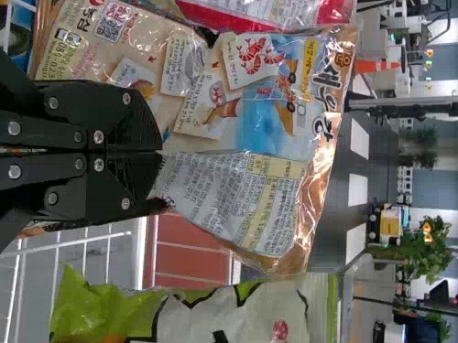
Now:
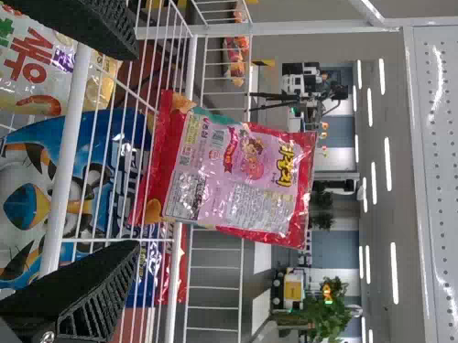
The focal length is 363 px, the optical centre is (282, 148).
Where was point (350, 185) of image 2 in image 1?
[457, 109]
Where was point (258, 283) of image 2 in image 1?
[353, 215]
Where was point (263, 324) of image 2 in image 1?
[358, 255]
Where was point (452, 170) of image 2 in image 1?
out of view
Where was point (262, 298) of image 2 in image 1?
[357, 231]
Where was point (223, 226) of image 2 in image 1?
[188, 2]
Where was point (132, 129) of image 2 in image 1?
out of view
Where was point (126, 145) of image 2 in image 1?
out of view
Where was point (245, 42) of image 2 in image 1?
out of view
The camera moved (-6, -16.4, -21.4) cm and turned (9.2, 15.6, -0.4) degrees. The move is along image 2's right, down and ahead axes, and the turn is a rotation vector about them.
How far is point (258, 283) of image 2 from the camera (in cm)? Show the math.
In image 1: (353, 215)
Lens distortion: small
With the camera's turn undone = (353, 215) rotated by (-9.2, -15.6, 0.4) degrees = (253, 277)
Parallax in y = 277 − 283 = -6 px, too small to triangulate
Estimated depth ≈ 550.6 cm
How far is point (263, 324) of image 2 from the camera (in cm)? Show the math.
In image 1: (358, 255)
Lens distortion: small
With the camera's turn undone = (358, 255) rotated by (-9.2, -15.6, 0.4) degrees = (258, 320)
Parallax in x = 258 − 263 = -5 px, too small to triangulate
Estimated depth ≈ 581.3 cm
